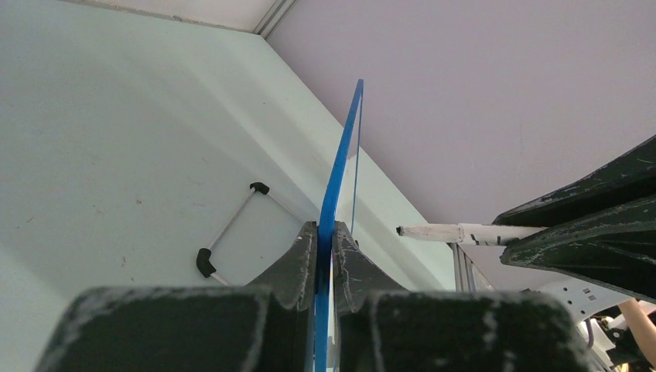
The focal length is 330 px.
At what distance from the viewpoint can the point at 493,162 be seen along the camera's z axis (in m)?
0.782

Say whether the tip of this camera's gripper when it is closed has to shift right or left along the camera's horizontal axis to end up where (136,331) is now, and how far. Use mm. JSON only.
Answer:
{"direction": "left", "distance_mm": 17}

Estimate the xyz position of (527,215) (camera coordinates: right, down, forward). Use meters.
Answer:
(0.098, 0.015, 0.164)

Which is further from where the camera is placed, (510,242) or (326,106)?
(326,106)

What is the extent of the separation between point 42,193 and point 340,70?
26.82 inches

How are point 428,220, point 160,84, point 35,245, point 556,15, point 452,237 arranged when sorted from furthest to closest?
point 428,220 > point 556,15 > point 160,84 > point 35,245 > point 452,237

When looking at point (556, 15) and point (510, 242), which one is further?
point (556, 15)

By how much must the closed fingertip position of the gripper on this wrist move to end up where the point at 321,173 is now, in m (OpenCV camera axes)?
(-0.014, -0.040, 0.423)

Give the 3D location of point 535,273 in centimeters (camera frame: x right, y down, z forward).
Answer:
(52.5, 22.4, 84.5)

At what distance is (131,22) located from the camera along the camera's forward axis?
44.3 centimetres

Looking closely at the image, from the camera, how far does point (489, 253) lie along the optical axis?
2.859ft

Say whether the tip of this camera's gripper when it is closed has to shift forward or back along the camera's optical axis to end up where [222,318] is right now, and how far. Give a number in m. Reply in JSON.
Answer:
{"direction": "back", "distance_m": 0.117}

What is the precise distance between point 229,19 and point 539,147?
2.392 ft

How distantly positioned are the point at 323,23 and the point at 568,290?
0.717 m

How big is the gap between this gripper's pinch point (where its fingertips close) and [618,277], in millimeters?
142

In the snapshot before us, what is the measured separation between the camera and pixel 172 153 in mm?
350

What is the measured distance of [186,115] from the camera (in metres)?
0.405

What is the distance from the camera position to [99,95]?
1.067 feet

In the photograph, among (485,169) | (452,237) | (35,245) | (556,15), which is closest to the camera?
(452,237)

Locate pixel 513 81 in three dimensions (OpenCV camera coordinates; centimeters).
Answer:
(39.6, -22.6, 71.6)

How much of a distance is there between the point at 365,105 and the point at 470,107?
243 millimetres

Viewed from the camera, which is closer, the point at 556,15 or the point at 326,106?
the point at 556,15

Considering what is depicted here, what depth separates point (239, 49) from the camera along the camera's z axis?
656mm

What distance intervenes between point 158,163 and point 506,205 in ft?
2.504

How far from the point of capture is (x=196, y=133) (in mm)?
399

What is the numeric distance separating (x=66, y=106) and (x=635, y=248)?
408 millimetres

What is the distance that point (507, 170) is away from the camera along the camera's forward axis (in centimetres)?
77.9
